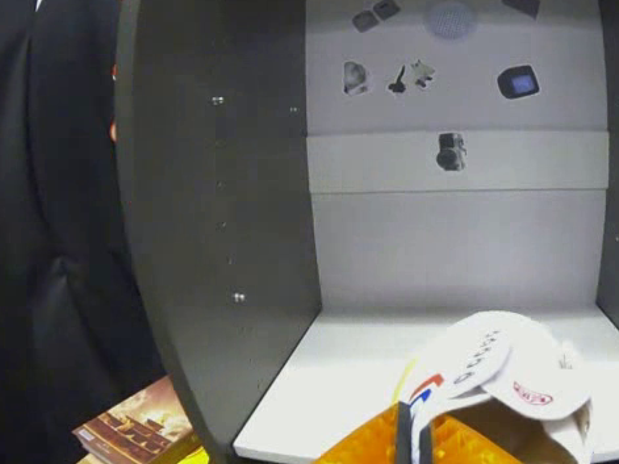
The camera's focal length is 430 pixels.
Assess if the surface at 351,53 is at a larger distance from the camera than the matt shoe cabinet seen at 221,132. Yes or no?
yes
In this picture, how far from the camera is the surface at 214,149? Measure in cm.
Around 29.7 cm.
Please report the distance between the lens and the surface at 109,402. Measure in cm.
That's 91.9 cm.
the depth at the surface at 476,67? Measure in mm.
Close to 416 mm.
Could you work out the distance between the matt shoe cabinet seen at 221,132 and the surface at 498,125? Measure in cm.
Around 29.8 cm, point to point.
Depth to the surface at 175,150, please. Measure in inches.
The surface at 175,150 sits about 9.9 in away.
